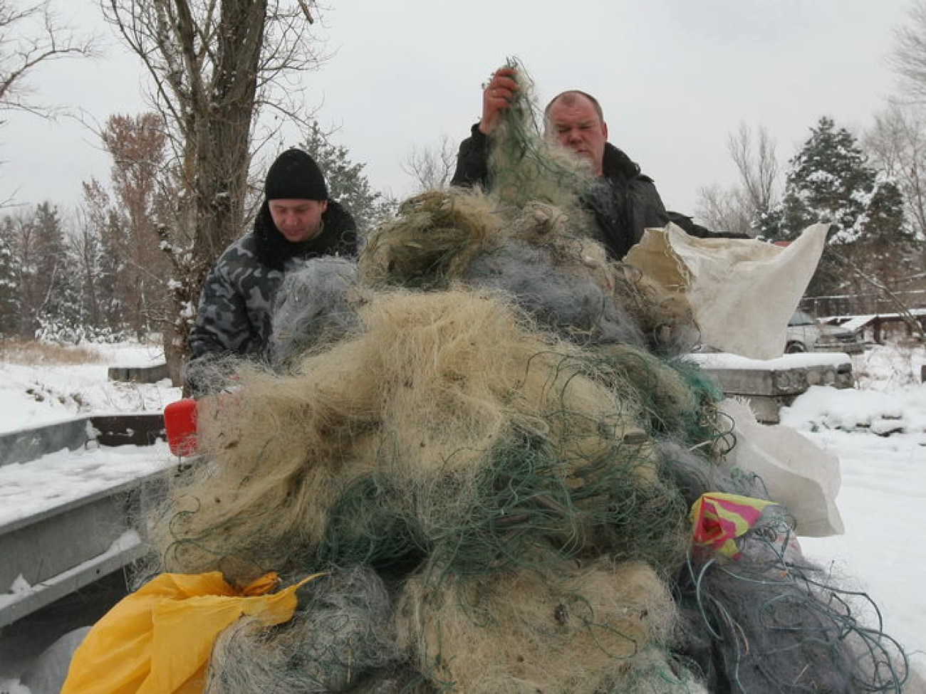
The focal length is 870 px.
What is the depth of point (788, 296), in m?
2.440
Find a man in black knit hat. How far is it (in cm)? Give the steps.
Location: (267, 261)
Edge pixels: (189, 385), (323, 174)
Span in pixels = √((323 - 189)² + (385 - 174)²) = 250 px
Real span ≈ 86.2 cm
Distance = focal length · real span / span in pixels = 870 · 86.2 / 250 = 300.0 cm
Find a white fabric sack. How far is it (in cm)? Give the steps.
Location: (734, 283)
Edge pixels: (626, 258), (798, 300)
Span in pixels = √((798 - 626)² + (300 - 258)²) = 177 px
Real span ≈ 49.2 cm
Distance = focal length · real span / span in pixels = 870 · 49.2 / 177 = 241.8 cm
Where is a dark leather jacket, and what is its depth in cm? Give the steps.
Location: (604, 201)
Edge pixels: (457, 153), (707, 232)
Span in pixels = √((707 - 457)² + (232 - 153)²) = 262 px
Real span ≈ 83.8 cm
Distance = focal length · real span / span in pixels = 870 · 83.8 / 262 = 278.3 cm
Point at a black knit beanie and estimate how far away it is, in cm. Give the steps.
Location: (295, 178)
Edge pixels: (267, 174), (324, 181)
Span in pixels = √((324 - 267)² + (181 - 174)²) = 57 px
Real span ≈ 19.6 cm
Distance = focal length · real span / span in pixels = 870 · 19.6 / 57 = 299.2 cm
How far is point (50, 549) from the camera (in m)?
2.636
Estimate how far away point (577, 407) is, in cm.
174.6
